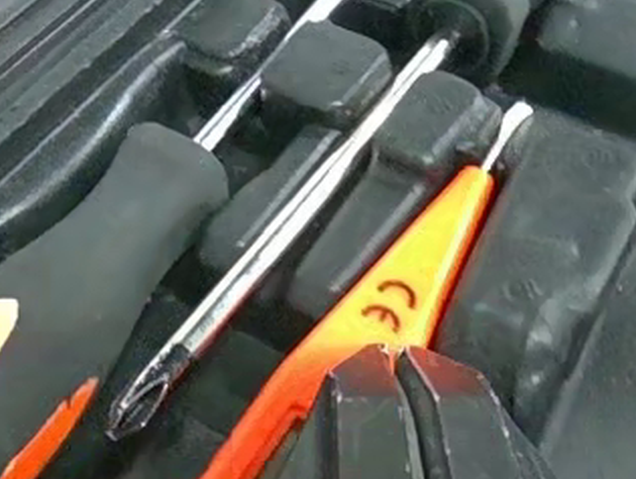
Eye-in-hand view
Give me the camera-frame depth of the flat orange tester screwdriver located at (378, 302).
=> About 107 millimeters.
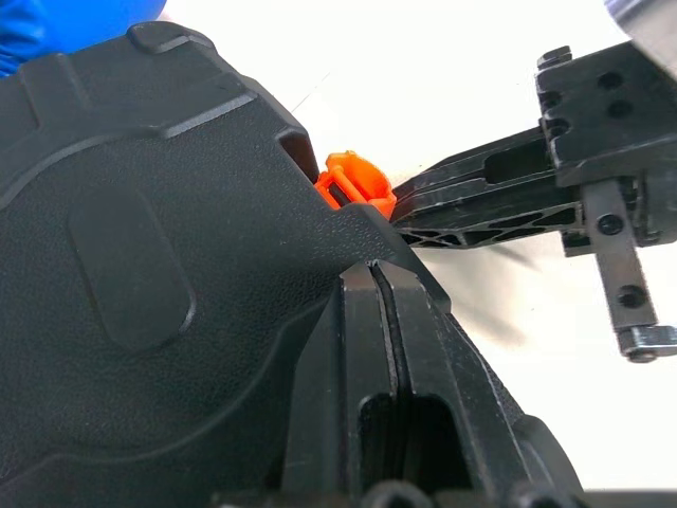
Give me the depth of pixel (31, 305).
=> About 104 millimeters.
